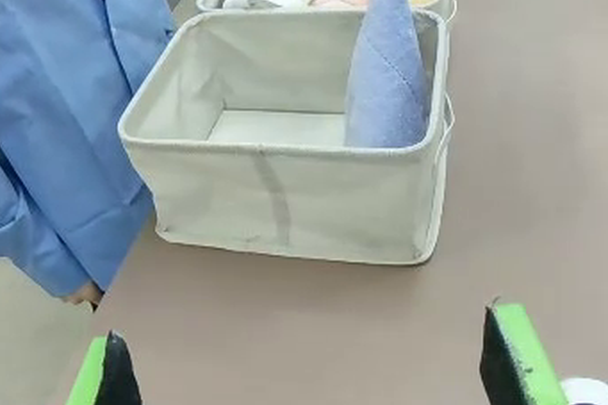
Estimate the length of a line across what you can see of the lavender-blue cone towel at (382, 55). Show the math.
Actual span ~ 6.4 cm
Opposite edges: (353, 55), (421, 55)
Span in the image = 421 - 353 = 68 px
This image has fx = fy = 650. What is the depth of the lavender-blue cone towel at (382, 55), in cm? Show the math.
Distance from the camera = focal length * actual span / span in the image = 650 * 6.4 / 68 = 61.2 cm
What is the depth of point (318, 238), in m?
0.578
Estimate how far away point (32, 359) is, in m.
1.632
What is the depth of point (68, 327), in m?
1.701
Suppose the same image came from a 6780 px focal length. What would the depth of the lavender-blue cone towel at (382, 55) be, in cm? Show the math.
Distance from the camera = focal length * actual span / span in the image = 6780 * 6.4 / 68 = 638.1 cm
